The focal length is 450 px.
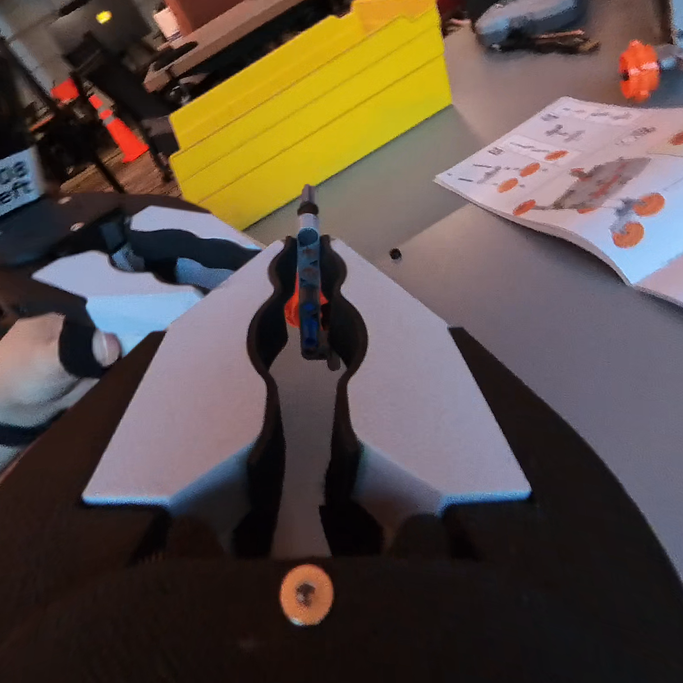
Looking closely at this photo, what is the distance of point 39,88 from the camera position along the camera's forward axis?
204.4 centimetres

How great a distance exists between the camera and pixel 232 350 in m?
0.090

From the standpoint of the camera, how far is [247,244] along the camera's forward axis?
0.190 m

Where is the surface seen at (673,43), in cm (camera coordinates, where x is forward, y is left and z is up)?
(30.9, -23.4, 21.6)

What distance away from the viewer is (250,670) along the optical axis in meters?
0.049

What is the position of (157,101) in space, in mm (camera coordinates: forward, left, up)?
(1681, 767, 1002)

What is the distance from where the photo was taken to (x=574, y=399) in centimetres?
20.0

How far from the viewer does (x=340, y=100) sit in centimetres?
39.1

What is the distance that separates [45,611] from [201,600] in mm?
19

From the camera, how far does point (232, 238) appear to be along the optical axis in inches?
7.66

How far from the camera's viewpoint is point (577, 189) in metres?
0.265

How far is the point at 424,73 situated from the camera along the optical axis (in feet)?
1.323

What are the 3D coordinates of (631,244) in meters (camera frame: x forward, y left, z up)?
(0.222, -0.138, 0.050)
